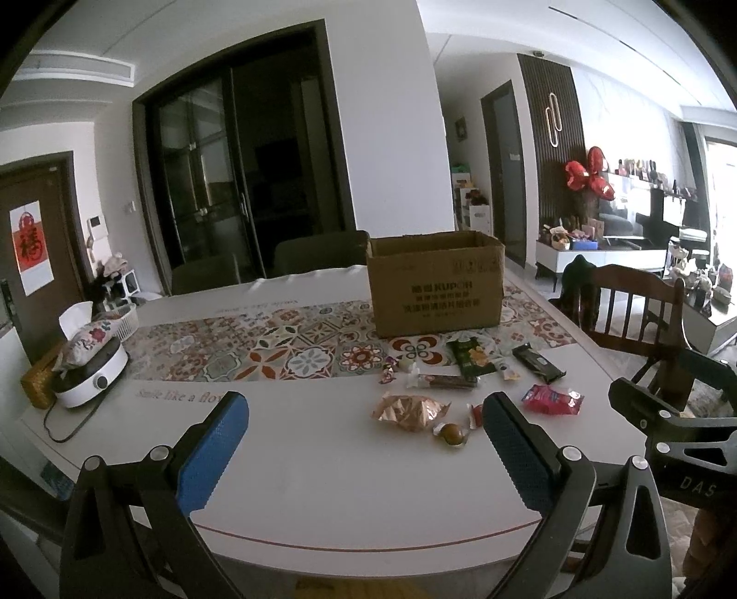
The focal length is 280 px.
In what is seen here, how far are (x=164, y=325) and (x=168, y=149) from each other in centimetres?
164.6

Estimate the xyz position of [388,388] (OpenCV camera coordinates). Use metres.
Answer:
(0.032, 0.104, 0.387)

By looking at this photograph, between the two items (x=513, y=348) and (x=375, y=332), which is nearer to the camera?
(x=513, y=348)

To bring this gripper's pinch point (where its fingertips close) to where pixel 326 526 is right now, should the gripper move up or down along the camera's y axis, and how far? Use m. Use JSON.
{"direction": "down", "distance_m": 0.166}

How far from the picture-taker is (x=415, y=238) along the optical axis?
1.830ft

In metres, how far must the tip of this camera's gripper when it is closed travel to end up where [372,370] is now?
0.304

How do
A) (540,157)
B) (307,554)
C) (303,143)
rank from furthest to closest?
(540,157) > (303,143) > (307,554)

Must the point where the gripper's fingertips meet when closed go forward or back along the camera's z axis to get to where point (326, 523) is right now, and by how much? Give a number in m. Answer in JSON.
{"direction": "forward", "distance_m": 0.084}

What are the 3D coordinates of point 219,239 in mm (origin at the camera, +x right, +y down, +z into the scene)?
(-1035, -523, 1783)

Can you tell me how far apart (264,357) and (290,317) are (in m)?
0.163

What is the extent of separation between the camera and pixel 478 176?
3503mm

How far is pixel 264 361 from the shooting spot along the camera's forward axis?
19.21 inches

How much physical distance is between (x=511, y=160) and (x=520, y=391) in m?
3.303

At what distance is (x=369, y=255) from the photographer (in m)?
0.461

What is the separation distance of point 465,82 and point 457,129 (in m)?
1.258

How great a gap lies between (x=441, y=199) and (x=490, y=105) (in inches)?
97.93

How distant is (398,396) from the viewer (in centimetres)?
33.1

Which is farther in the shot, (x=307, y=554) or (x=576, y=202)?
(x=576, y=202)

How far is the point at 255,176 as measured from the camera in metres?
1.617

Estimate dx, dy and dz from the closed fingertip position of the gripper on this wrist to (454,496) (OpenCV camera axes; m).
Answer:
(0.086, 0.141, 0.091)

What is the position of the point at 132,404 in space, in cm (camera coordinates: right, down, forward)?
(-45.1, 17.7, 39.1)

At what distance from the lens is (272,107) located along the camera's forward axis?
142.7 cm

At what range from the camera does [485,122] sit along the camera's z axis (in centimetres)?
278.5

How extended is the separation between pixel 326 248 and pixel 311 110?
115.2cm

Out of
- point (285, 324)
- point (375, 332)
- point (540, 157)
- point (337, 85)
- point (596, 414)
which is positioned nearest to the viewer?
point (596, 414)

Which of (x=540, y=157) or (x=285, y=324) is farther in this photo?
(x=540, y=157)

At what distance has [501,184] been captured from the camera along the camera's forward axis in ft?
10.167
